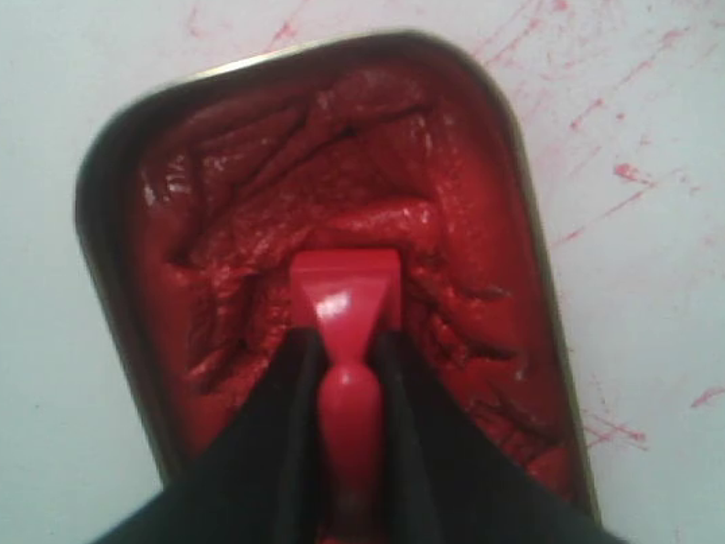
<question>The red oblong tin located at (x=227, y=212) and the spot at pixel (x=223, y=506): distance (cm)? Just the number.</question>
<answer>7.6</answer>
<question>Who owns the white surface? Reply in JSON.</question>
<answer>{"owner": null, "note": "The photo can't show who owns the white surface."}</answer>
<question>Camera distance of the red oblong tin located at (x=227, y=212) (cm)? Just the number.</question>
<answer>13.9</answer>
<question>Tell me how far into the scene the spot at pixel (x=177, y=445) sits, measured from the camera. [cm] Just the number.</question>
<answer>14.7</answer>
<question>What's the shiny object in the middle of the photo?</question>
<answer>It's a smooth red tool with a flared, flat-edged end.</answer>
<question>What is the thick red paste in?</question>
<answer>The red paste is in a metal tray with rounded corners.</answer>
